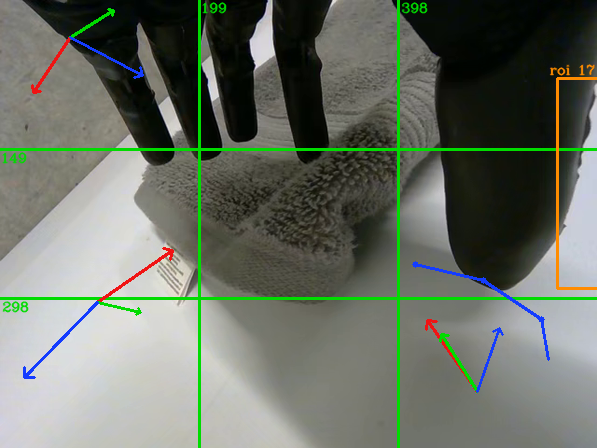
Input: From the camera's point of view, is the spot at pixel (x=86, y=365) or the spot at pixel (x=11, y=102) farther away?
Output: The spot at pixel (x=11, y=102)
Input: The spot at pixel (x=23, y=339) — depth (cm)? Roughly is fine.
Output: 28 centimeters
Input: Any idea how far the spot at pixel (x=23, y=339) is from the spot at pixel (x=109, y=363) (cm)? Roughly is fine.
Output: 14 centimeters
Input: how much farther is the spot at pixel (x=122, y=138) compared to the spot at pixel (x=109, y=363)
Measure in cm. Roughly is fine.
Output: 40 centimeters
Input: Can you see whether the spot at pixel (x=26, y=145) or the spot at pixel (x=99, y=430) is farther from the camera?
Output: The spot at pixel (x=26, y=145)
